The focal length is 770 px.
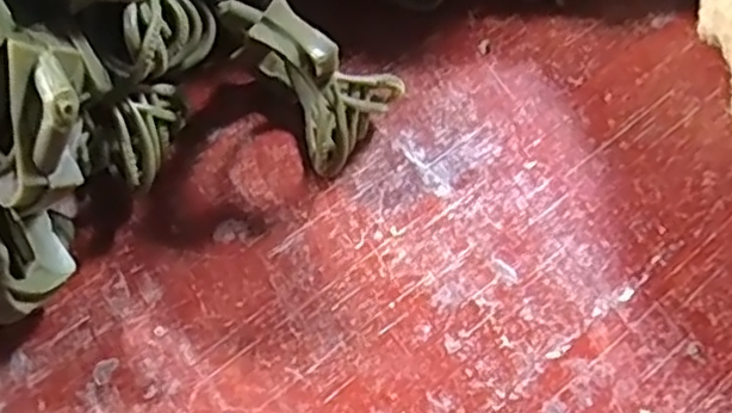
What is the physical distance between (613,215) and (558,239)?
0.01 m

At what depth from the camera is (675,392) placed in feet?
0.54

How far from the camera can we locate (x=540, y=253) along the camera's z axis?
178 mm

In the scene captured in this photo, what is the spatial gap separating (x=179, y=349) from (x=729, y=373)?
0.392 feet

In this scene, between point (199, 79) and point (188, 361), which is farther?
point (199, 79)

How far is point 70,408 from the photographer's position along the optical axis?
0.549ft

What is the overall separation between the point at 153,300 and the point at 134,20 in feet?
0.21

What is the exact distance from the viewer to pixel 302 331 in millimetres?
173

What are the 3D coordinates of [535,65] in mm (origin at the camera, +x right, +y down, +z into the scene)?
(43, -36, 197)

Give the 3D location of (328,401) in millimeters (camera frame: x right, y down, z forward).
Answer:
(-8, 42, 166)

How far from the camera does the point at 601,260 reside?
17.6 cm

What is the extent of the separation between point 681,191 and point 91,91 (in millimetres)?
136

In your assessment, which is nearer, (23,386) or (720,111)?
(23,386)

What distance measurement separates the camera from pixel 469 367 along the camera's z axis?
16.8cm

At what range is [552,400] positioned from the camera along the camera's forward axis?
165 millimetres

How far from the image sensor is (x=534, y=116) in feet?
0.63

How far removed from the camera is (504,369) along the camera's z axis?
0.17m

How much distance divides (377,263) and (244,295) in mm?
31

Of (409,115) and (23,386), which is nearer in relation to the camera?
(23,386)

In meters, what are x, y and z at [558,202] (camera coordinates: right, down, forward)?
(0.045, -0.001, 0.182)

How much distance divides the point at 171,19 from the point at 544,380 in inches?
4.54
